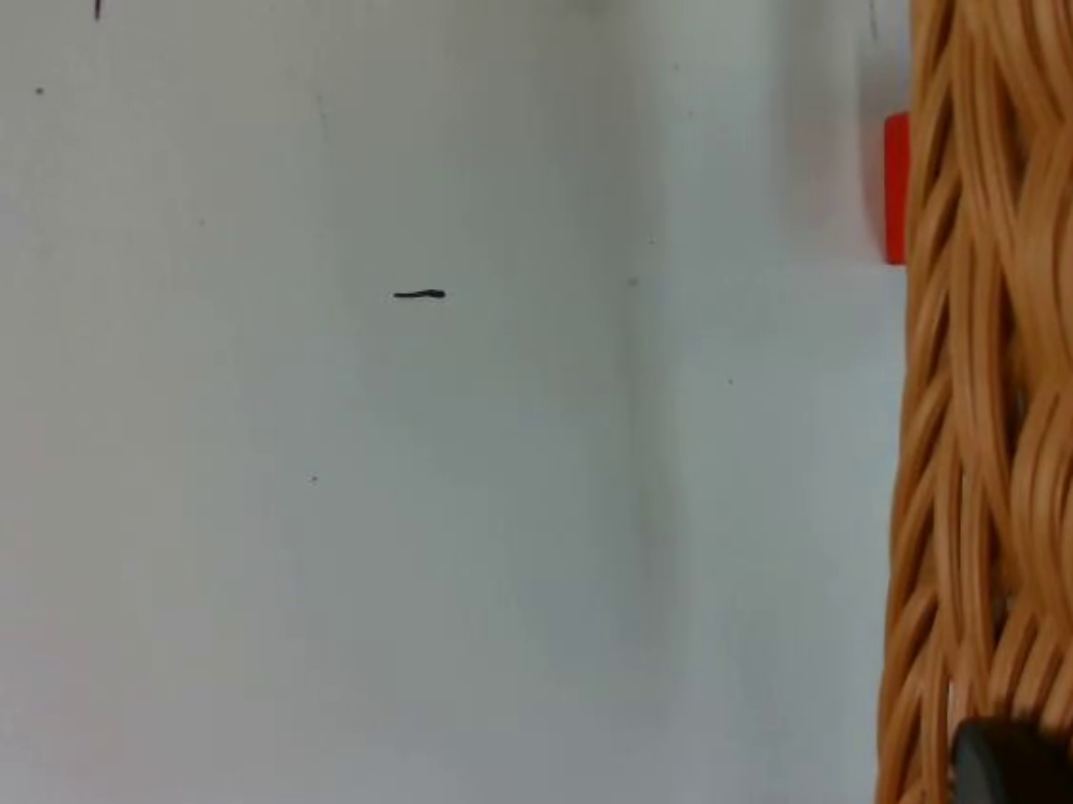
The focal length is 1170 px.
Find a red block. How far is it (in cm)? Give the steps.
Pixel: (896, 124)
Edge pixels: (897, 115), (897, 263)
Size in pixels = 263 - 115 = 148 px
True size ~ 4.9 cm
Depth = focal length * true size / size in pixels = 1170 * 4.9 / 148 = 38.7 cm
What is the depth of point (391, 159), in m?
0.31
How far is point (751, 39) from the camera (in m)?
0.36
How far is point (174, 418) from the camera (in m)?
0.28
